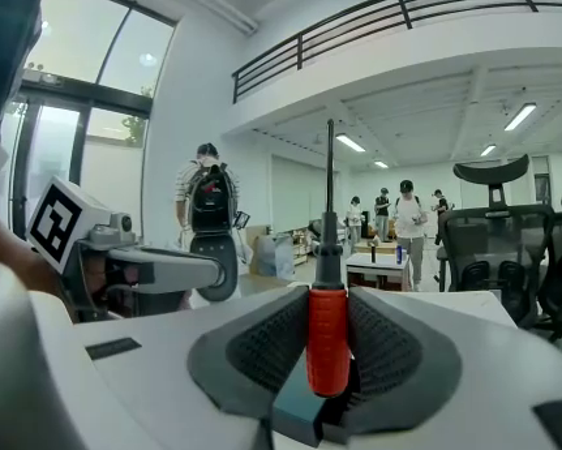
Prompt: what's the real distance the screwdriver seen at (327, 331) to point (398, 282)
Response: around 235 centimeters

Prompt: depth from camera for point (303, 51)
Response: around 211 centimeters

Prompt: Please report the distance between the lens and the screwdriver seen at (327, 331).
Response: around 10 centimeters

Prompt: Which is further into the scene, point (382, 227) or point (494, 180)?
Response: point (382, 227)

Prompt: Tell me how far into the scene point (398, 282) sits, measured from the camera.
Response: around 197 centimeters

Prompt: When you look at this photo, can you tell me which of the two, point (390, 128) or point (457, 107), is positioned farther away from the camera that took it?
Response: point (390, 128)

